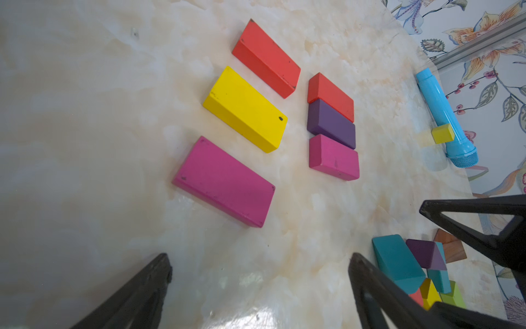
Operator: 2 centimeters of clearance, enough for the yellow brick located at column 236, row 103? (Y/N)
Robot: N
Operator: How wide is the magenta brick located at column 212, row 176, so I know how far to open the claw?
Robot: 3.0 centimeters
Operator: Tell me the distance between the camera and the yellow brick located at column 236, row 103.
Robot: 12.7 centimeters
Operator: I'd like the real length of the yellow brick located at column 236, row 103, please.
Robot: 5.9 centimeters
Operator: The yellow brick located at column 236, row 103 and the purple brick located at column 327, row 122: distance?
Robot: 9.7 centimeters
